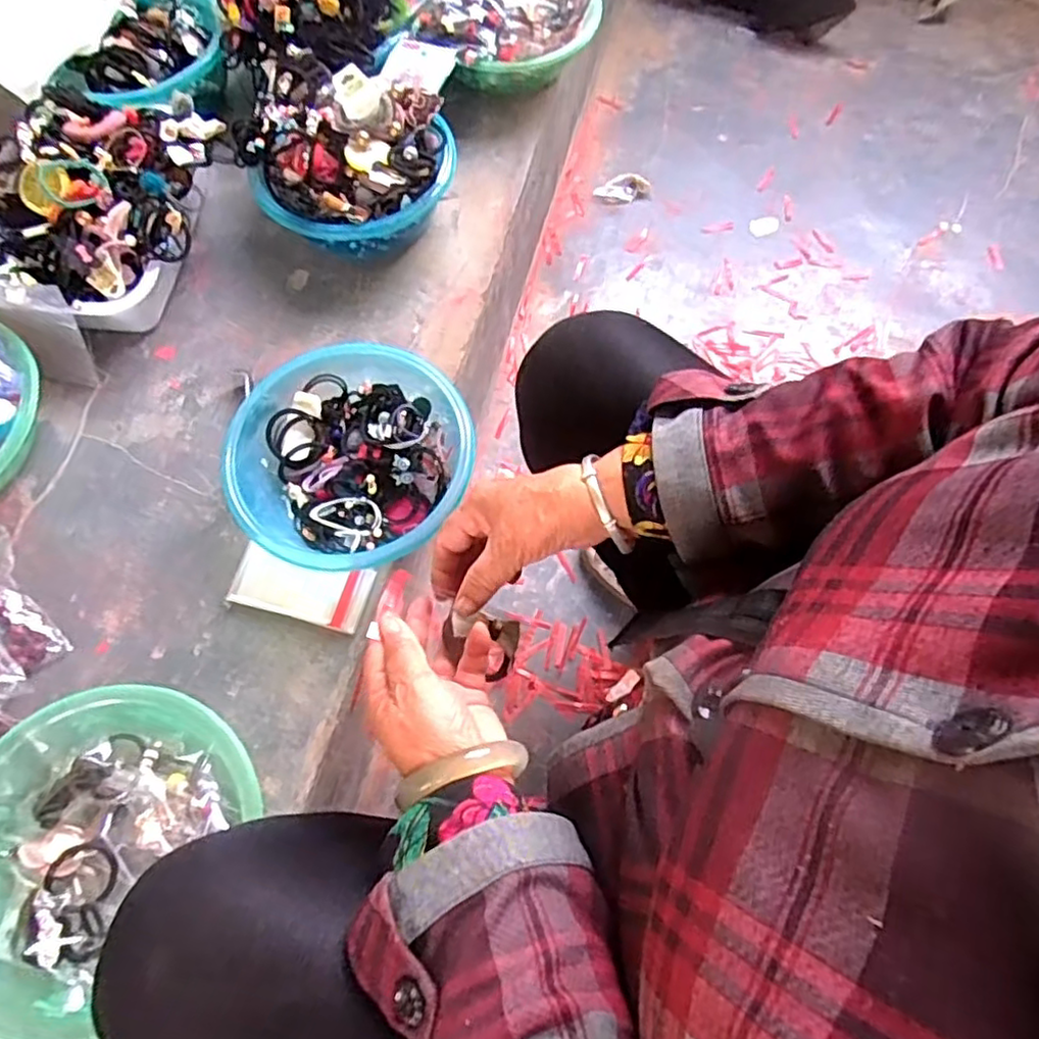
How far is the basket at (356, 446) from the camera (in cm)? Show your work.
Edges: (220, 460), (475, 460)
Real size: about 24.7 cm
Size in the image = 475 - 220 = 255 px
Focal length: about 670 px
Depth = focal length * real size / size in the image = 670 * 24.7 / 255 = 64.9 cm
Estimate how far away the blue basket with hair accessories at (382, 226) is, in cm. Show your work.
Edges: (258, 209), (457, 152)
Real size: about 23.4 cm
Size in the image = sqrt((457 - 258)^2 + (209 - 152)^2) = 207 px
Depth = focal length * real size / size in the image = 670 * 23.4 / 207 = 75.7 cm
